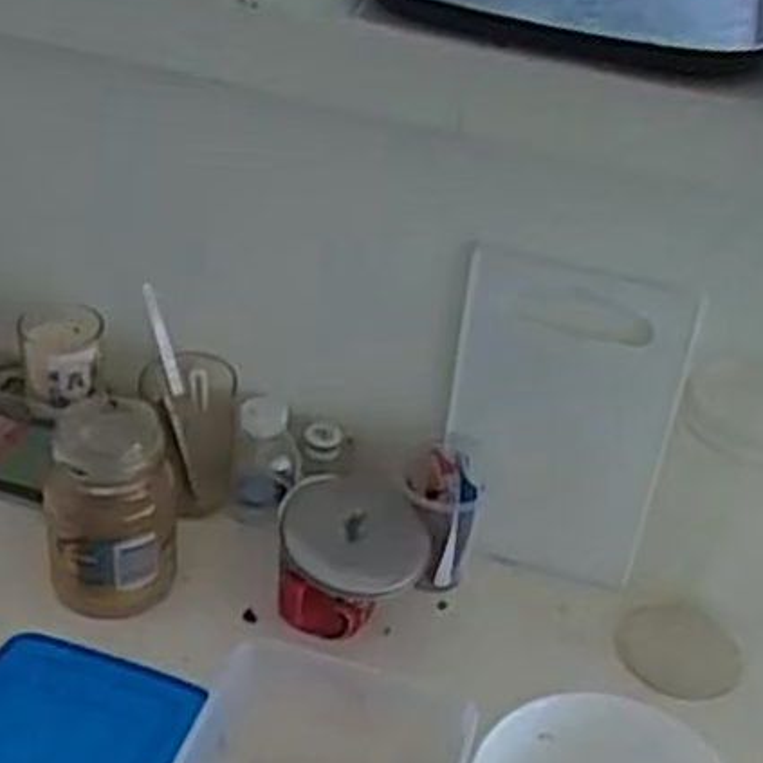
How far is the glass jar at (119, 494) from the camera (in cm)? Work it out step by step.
Opposite edges: (109, 397), (109, 619)
Physical size: about 13.9 cm
Size in the image = 619 - 397 = 222 px
Focal length: about 1240 px
Distance = focal length * physical size / size in the image = 1240 * 13.9 / 222 = 77.6 cm
